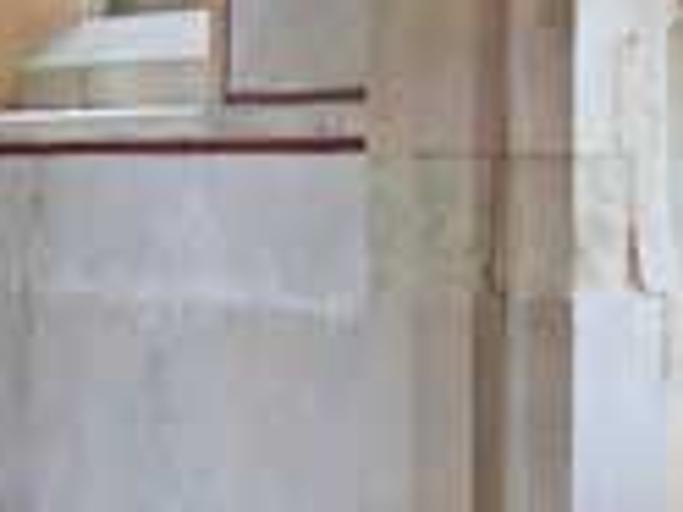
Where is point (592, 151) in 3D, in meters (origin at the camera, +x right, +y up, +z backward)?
(0.38, 0.16, -6.52)

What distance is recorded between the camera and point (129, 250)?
8.97m

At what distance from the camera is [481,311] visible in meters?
6.59

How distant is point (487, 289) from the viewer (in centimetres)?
660

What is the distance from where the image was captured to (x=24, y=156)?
31.1 feet

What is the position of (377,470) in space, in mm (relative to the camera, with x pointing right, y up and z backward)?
(65, -388, -7853)

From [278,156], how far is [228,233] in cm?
27

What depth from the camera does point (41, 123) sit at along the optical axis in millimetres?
9370

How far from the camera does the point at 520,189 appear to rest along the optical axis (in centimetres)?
655

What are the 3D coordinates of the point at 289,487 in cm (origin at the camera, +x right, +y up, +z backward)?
(-10, -44, -825)

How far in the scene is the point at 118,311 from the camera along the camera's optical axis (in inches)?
354

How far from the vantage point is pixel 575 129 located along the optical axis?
6.50 meters

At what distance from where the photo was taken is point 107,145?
29.7ft
